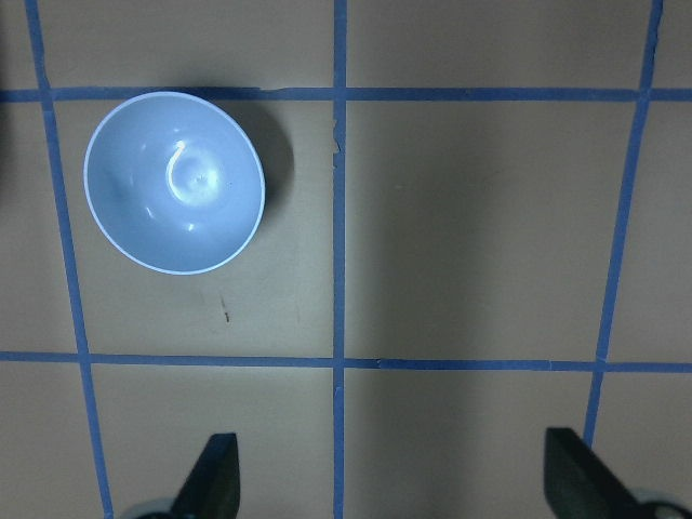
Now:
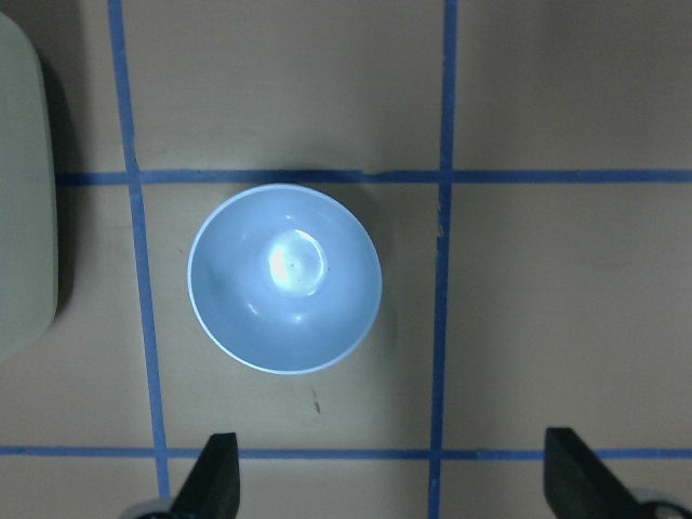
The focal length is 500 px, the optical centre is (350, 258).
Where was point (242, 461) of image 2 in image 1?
[158, 367]
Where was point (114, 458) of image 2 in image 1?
[42, 364]
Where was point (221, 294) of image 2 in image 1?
[125, 202]
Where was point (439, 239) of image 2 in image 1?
[335, 155]
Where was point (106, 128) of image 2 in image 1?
[18, 45]
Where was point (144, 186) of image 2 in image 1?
[55, 103]
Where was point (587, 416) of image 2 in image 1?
[479, 328]
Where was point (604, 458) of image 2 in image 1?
[497, 369]
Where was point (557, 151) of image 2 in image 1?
[442, 70]
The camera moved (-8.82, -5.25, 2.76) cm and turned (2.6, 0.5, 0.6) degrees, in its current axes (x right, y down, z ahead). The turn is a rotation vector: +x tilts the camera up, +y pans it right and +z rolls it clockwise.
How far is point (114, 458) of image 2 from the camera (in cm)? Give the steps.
Match in image 1: (42, 364)
Lens distortion: small
Corrected for the turn = (42, 364) rotated by (-2.6, -0.5, -0.6) degrees = (34, 392)
Disparity in x = 34 - 114 = -80 px
Pixels from centre = 34 - 350 = -316 px
Depth = (focal length * move right - pixels from centre * move ahead) / disparity = (500 * (-8.82) - (-316) * 2.76) / (-80) = (-4410 - (-872.16)) / (-80) = -3537.84 / (-80) = 44.2 cm
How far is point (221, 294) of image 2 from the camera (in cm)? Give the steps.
Match in image 1: (125, 202)
Lens distortion: small
Corrected for the turn = (125, 202) rotated by (-2.6, -0.5, -0.6) degrees = (120, 227)
Disparity in x = 120 - 221 = -101 px
Pixels from centre = 120 - 350 = -230 px
Depth = (focal length * move right - pixels from centre * move ahead) / disparity = (500 * (-8.82) - (-230) * 2.76) / (-101) = (-4410 - (-634.8)) / (-101) = -3775.2 / (-101) = 37.4 cm
